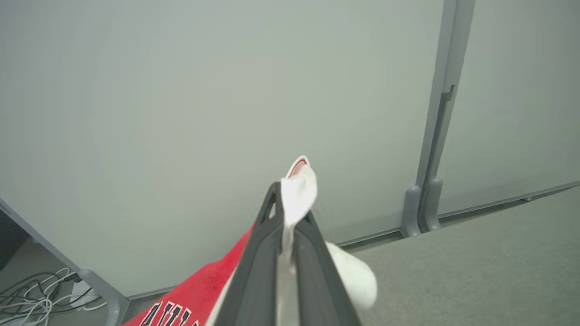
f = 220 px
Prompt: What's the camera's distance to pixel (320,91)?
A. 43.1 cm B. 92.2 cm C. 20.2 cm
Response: A

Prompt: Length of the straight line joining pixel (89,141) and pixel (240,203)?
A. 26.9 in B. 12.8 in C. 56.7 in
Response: B

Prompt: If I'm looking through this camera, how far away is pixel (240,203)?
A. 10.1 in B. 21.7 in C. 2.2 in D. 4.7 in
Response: B

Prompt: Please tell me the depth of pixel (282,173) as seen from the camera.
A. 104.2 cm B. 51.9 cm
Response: B

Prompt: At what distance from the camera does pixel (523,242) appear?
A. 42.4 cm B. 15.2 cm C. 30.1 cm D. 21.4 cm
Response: C

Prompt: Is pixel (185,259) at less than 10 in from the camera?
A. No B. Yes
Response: A

